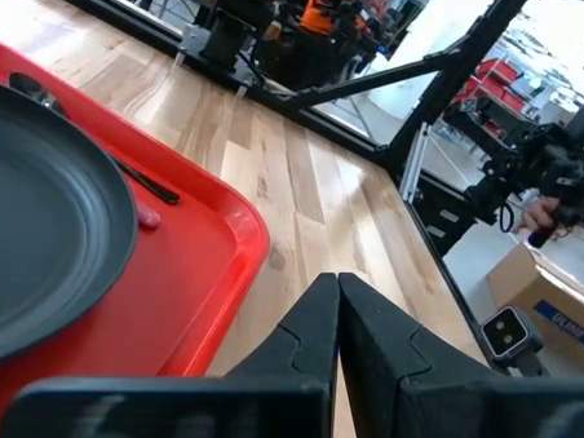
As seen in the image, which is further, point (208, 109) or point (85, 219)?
point (208, 109)

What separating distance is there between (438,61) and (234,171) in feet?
1.453

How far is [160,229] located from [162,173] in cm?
7.7

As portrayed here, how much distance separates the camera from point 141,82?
537 millimetres

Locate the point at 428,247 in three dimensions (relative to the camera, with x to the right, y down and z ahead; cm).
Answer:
(19.5, 4.1, 59.2)

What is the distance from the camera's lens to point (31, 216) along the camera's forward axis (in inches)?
10.01

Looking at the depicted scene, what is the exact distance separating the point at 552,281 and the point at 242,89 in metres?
2.530

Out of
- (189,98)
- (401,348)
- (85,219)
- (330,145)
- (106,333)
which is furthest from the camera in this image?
(330,145)

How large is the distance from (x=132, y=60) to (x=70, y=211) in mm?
384

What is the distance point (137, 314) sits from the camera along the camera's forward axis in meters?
0.255

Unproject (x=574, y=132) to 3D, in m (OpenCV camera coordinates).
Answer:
(0.471, -0.144, 0.681)

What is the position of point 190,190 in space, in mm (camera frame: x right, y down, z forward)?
(-93, -26, 387)

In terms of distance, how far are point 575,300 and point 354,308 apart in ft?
9.786

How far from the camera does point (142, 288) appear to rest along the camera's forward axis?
27.3 centimetres

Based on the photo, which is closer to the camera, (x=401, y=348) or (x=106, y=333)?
(x=401, y=348)

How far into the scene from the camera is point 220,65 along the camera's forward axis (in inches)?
26.63

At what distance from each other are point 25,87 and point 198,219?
18.0 centimetres

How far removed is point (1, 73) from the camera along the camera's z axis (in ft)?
1.240

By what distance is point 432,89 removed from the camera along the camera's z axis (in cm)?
72.4

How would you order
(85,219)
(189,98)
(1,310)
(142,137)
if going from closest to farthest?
1. (1,310)
2. (85,219)
3. (142,137)
4. (189,98)

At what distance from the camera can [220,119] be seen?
0.570 metres

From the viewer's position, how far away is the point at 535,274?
2.515 m

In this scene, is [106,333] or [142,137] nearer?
[106,333]
